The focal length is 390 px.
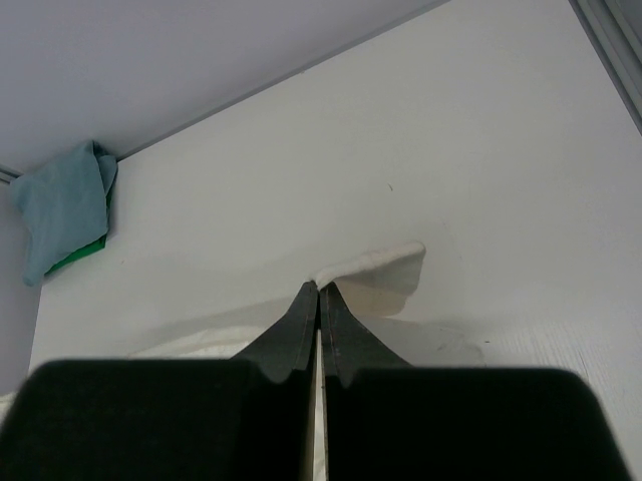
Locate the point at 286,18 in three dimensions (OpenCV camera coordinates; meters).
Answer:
(-0.060, -0.380, 0.649)

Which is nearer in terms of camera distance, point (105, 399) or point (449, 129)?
point (105, 399)

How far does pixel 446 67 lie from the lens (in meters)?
0.590

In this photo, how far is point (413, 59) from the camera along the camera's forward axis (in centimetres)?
61.9

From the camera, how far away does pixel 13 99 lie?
72.6cm

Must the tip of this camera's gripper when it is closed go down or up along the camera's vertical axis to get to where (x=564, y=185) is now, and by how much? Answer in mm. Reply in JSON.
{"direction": "up", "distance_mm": 90}

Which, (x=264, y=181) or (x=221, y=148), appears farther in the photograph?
(x=221, y=148)

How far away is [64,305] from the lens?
2.651 feet

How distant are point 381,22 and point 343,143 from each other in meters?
0.242

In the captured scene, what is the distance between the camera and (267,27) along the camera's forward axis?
0.660 m

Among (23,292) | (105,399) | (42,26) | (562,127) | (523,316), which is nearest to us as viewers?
(105,399)

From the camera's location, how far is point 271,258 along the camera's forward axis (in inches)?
24.12

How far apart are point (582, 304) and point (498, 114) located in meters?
0.270

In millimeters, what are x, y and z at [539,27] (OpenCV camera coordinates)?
(308, -310, 549)

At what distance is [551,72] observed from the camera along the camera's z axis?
519 mm

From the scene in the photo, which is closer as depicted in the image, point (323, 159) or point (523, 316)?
point (523, 316)

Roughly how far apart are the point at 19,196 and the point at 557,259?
104.3cm

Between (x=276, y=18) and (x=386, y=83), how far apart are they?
8.51 inches

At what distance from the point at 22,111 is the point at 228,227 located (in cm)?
48.9

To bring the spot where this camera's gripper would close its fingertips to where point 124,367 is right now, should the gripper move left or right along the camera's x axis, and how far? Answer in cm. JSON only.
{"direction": "left", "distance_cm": 1.6}

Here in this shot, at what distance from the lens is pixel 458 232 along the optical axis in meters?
0.502

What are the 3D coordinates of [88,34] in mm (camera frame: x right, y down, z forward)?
(-379, -343, 628)

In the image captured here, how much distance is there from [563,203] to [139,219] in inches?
28.61

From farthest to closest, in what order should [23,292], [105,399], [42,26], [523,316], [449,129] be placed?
[23,292], [42,26], [449,129], [523,316], [105,399]

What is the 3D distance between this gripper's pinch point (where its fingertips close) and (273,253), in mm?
471

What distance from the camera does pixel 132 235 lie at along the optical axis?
0.777 metres

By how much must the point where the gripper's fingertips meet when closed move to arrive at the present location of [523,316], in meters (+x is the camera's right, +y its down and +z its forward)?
(0.229, 0.062, 0.292)
